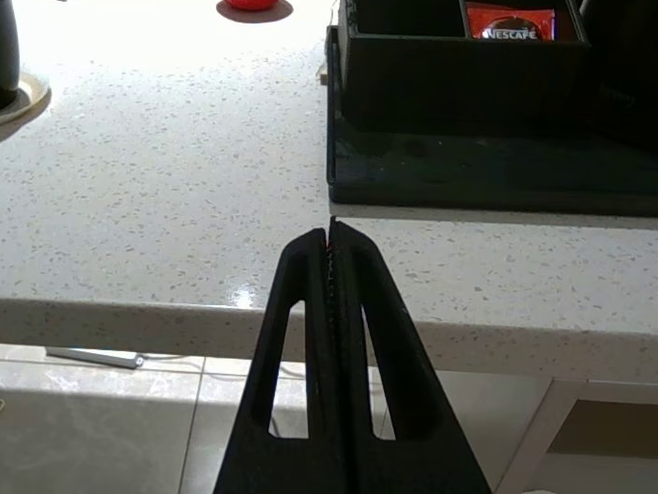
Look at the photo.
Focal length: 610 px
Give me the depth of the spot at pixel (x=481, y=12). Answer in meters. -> 0.480 m
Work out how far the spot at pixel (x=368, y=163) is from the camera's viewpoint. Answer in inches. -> 15.1 in
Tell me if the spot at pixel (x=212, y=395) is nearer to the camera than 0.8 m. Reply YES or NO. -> NO
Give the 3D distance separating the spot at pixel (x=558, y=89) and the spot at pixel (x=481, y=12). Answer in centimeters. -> 9.7 cm
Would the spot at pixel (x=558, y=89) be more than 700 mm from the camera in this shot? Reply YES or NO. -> NO
